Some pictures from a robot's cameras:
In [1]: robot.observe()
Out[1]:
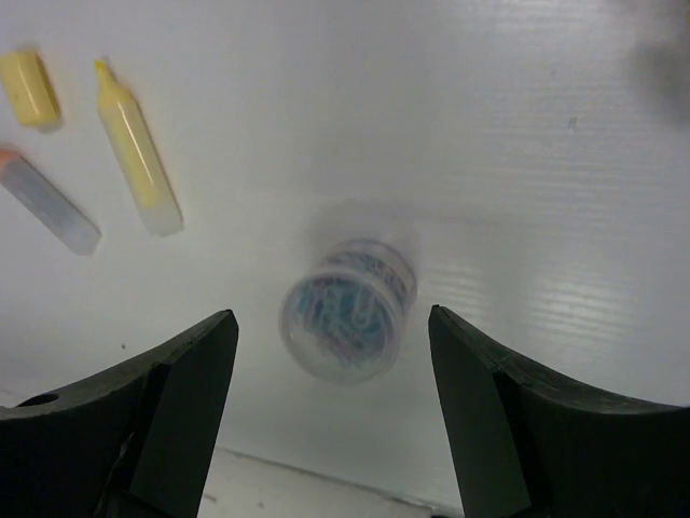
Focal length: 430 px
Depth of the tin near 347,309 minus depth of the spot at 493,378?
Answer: Roughly 4.6 in farther from the camera.
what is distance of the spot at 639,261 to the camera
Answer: I'd estimate 7.8 in.
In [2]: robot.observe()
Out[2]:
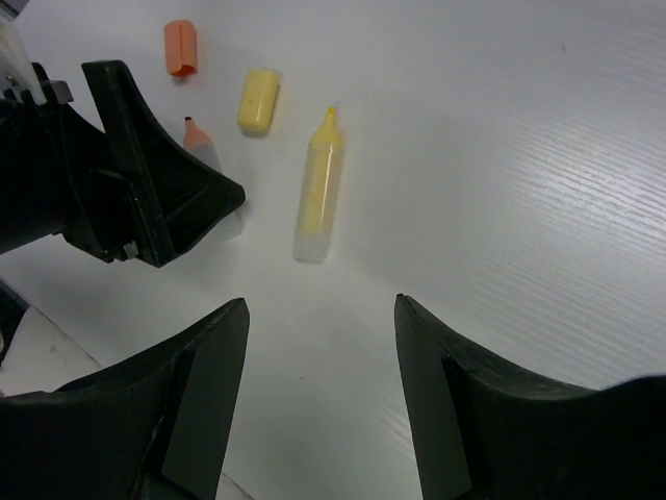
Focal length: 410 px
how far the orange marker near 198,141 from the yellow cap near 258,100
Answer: My estimate is 2.3 in.
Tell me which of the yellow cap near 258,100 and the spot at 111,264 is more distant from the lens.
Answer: the spot at 111,264
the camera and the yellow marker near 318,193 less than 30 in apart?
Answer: yes
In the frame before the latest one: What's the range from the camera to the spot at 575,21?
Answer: Around 7.0 in.
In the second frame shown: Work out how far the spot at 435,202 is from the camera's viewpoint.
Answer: It's roughly 9.9 in from the lens.
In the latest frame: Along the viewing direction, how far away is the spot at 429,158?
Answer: I'd estimate 10.1 in.
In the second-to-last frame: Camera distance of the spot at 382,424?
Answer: It's roughly 10.6 in from the lens.
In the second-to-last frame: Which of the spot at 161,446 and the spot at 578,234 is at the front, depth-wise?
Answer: The spot at 161,446.
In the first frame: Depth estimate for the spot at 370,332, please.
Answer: Looks like 8.0 in.
